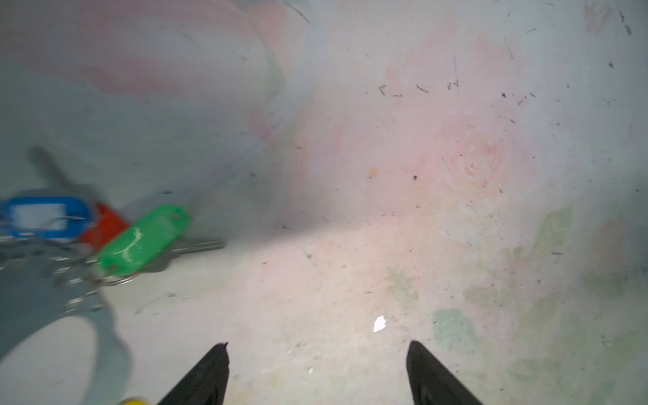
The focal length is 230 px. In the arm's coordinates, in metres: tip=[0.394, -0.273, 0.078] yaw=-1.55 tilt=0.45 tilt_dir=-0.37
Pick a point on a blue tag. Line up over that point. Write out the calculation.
Blue tag: pixel (46, 217)
Where the gripper would land: (295, 293)
Offset right in the image ≈ -0.144 m
Offset up in the image ≈ 0.052 m
Image right, in the arm's axes = (cos(yaw), sin(yaw)) = (cos(-1.55), sin(-1.55)) = (0.021, -1.000)
Image up, in the arm's axes = (-sin(yaw), cos(yaw)) = (1.000, 0.021)
Move = offset right · image right + offset up · image up = -0.144 · (0.021, -1.000) + 0.052 · (1.000, 0.021) = (0.049, 0.145) m
Goal = tip + move = (0.394, -0.273) + (0.049, 0.145) = (0.443, -0.128) m
Distance to move = √(0.049² + 0.145²) = 0.153 m
Already lined up (within 0.02 m)? 0.153 ≥ 0.02, so no
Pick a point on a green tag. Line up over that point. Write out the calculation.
Green tag: pixel (147, 240)
Where the gripper would land: (295, 293)
Offset right in the image ≈ -0.088 m
Offset up in the image ≈ 0.039 m
Image right, in the arm's axes = (cos(yaw), sin(yaw)) = (cos(-1.55), sin(-1.55)) = (0.021, -1.000)
Image up, in the arm's axes = (-sin(yaw), cos(yaw)) = (1.000, 0.021)
Move = offset right · image right + offset up · image up = -0.088 · (0.021, -1.000) + 0.039 · (1.000, 0.021) = (0.037, 0.089) m
Goal = tip + move = (0.394, -0.273) + (0.037, 0.089) = (0.431, -0.184) m
Distance to move = √(0.037² + 0.089²) = 0.096 m
Already lined up (within 0.02 m)? 0.096 ≥ 0.02, so no
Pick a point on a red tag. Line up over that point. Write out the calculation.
Red tag: pixel (105, 224)
Where the gripper would land: (295, 293)
Offset right in the image ≈ -0.115 m
Offset up in the image ≈ 0.046 m
Image right, in the arm's axes = (cos(yaw), sin(yaw)) = (cos(-1.55), sin(-1.55)) = (0.021, -1.000)
Image up, in the arm's axes = (-sin(yaw), cos(yaw)) = (1.000, 0.021)
Move = offset right · image right + offset up · image up = -0.115 · (0.021, -1.000) + 0.046 · (1.000, 0.021) = (0.044, 0.116) m
Goal = tip + move = (0.394, -0.273) + (0.044, 0.116) = (0.438, -0.157) m
Distance to move = √(0.044² + 0.116²) = 0.124 m
Already lined up (within 0.02 m)? 0.124 ≥ 0.02, so no
